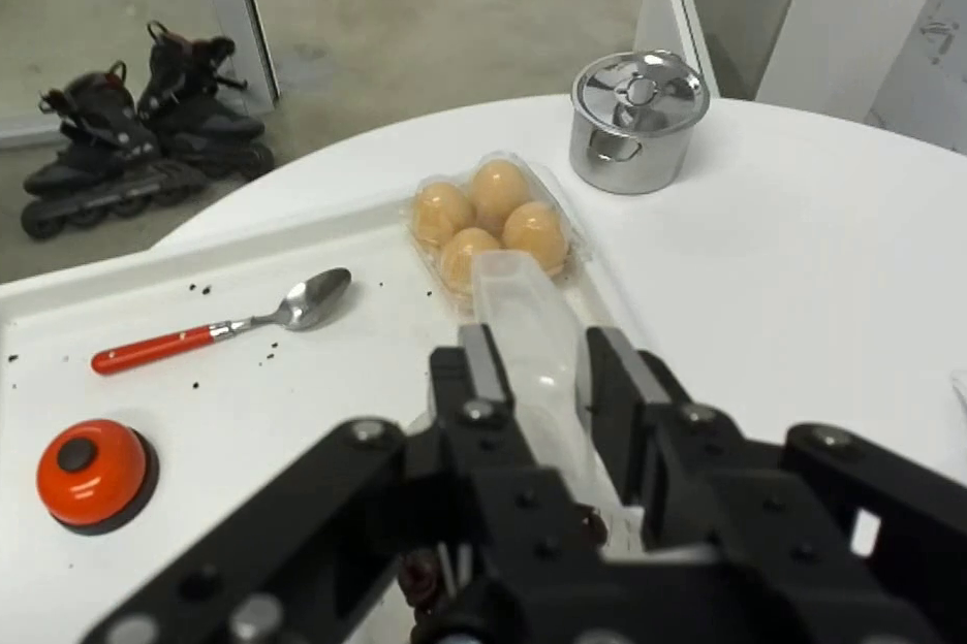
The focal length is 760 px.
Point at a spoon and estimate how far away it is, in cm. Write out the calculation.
Location: (309, 302)
Edges: (106, 375), (344, 290)
Apparent span = √((344 - 106)² + (375 - 290)²) = 253 px
Physical span ≈ 17.7 cm
Distance = focal length × physical span / apparent span = 760 × 17.7 / 253 = 53.2 cm
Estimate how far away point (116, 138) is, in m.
1.66
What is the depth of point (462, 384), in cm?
14.7
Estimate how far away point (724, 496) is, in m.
0.10
